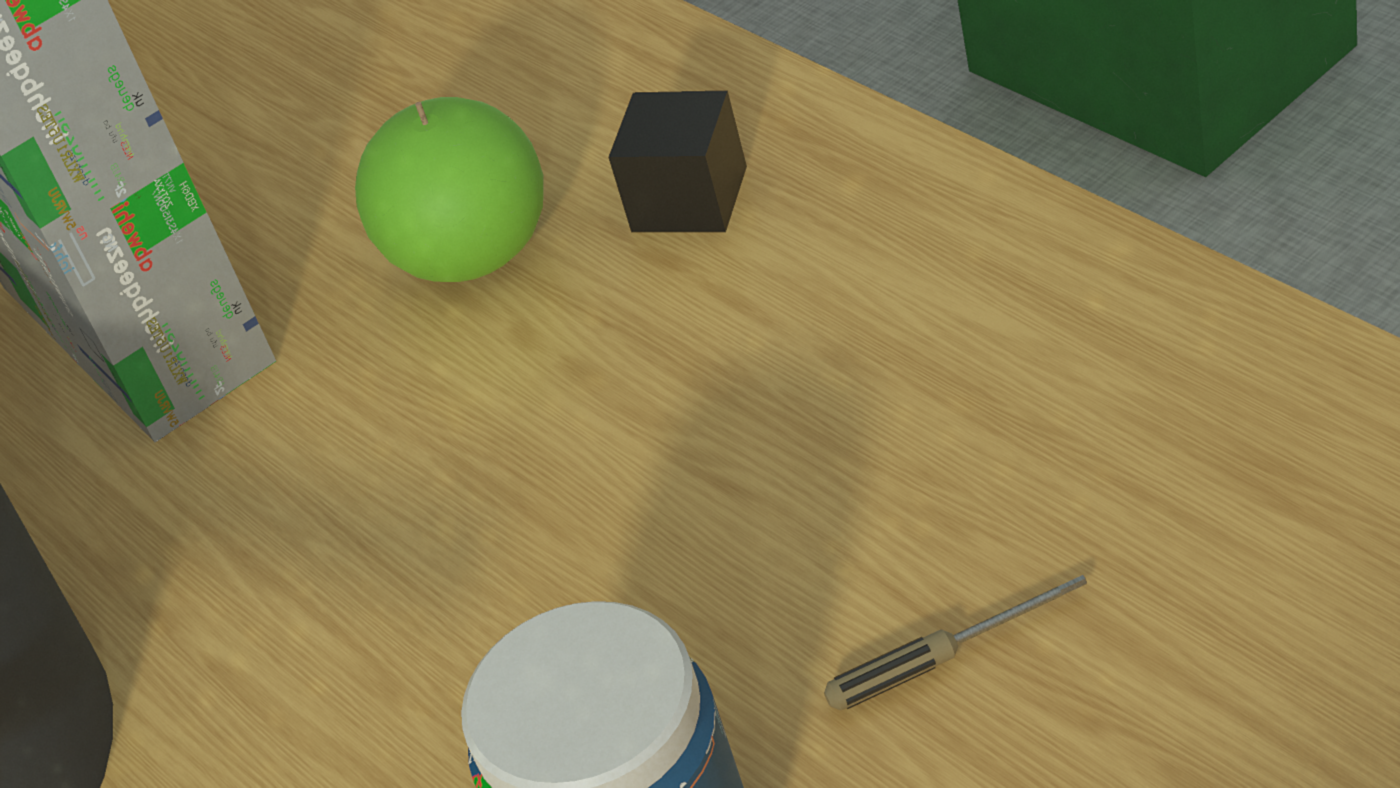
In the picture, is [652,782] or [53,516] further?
[53,516]

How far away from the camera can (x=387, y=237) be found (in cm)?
97.9

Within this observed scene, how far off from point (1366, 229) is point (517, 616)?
1.17 metres

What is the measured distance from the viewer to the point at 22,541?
828mm

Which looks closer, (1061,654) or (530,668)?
(530,668)

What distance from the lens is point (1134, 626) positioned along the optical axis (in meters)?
0.81

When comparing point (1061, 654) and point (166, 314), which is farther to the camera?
point (166, 314)

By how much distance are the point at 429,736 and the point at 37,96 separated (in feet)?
0.90

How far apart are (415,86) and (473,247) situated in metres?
0.18

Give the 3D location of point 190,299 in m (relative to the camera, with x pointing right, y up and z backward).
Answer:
(-0.206, 0.038, -0.960)

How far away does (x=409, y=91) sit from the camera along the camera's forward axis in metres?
1.12

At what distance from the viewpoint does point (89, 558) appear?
3.097 ft

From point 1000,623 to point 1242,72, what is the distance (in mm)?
1190

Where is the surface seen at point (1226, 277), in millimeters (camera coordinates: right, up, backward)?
(204, 45, -921)

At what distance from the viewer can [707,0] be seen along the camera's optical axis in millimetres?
2268

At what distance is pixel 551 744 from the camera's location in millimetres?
701

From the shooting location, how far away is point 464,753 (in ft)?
2.74
